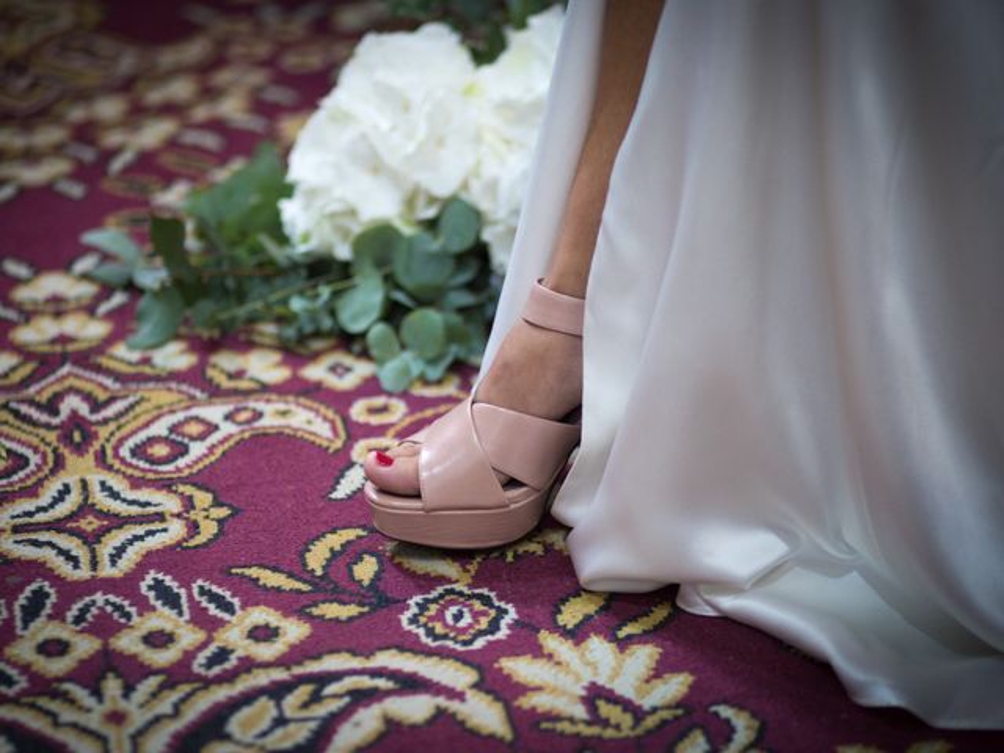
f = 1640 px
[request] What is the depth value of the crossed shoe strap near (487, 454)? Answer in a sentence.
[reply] The depth of the crossed shoe strap near (487, 454) is 112.7 cm.
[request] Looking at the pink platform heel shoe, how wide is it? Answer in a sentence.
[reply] To grasp the pink platform heel shoe, the gripper must open about 9.7 cm.
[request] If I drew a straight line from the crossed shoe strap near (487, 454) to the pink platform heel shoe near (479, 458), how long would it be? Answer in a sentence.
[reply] The estimated distance from the pink platform heel shoe near (479, 458) to the crossed shoe strap near (487, 454) is 0.7 cm.
